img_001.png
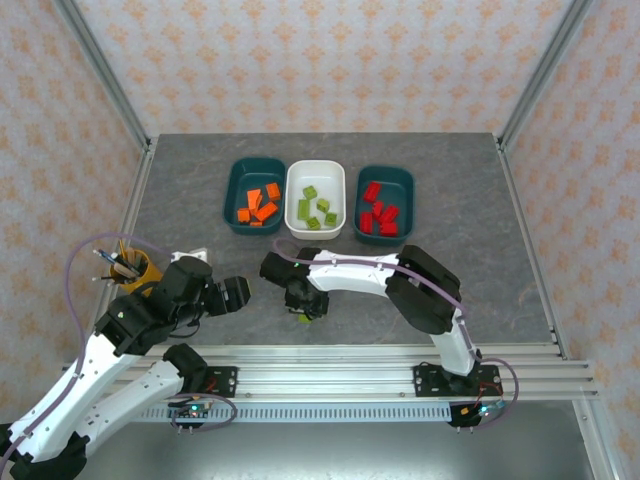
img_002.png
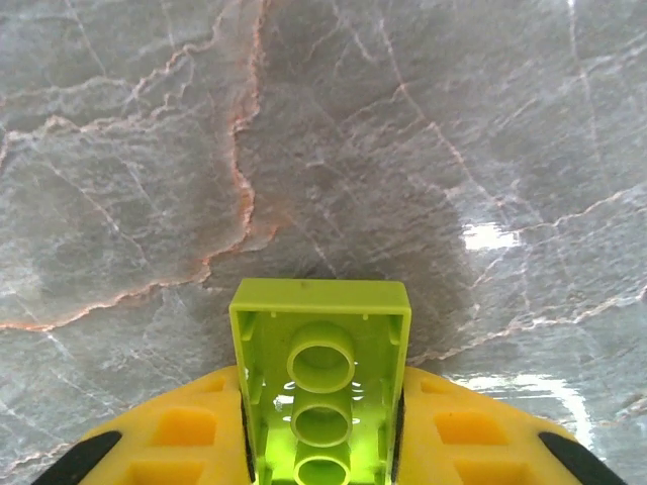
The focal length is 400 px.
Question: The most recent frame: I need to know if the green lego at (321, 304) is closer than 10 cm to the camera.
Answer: yes

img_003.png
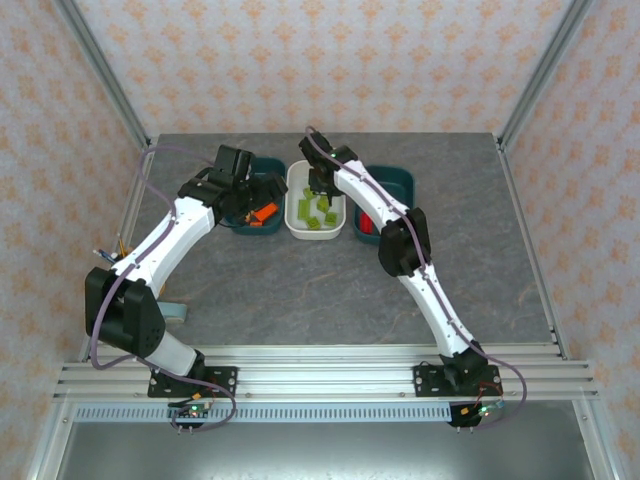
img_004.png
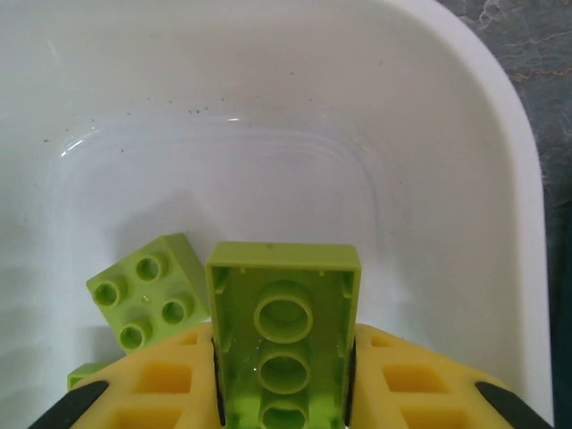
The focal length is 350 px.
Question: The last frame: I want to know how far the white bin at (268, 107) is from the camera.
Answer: roughly 12.4 cm

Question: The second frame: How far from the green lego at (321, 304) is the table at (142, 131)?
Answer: roughly 4.5 cm

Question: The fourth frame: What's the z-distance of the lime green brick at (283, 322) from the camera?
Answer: roughly 7.7 cm

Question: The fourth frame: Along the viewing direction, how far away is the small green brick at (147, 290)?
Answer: roughly 11.4 cm

